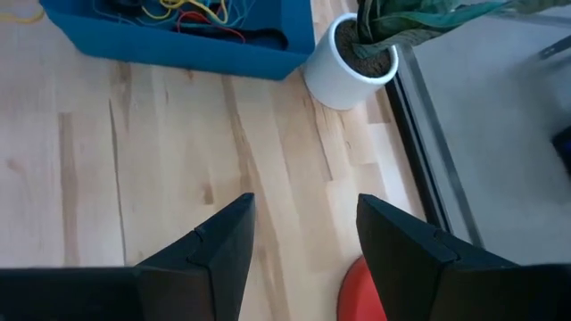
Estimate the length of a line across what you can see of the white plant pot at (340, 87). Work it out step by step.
True span: about 8.6 cm
Opposite edges: (319, 42), (375, 90)
Span in pixels = sqrt((375 - 319)^2 + (90 - 42)^2) = 74 px
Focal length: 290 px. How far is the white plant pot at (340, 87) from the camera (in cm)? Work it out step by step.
Depth = focal length * true span / span in pixels = 290 * 8.6 / 74 = 33.7 cm
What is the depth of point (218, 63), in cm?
32.3
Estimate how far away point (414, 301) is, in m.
0.072
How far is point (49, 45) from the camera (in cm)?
28.9
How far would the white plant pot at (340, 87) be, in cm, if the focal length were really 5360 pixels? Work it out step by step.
Depth = focal length * true span / span in pixels = 5360 * 8.6 / 74 = 622.9 cm
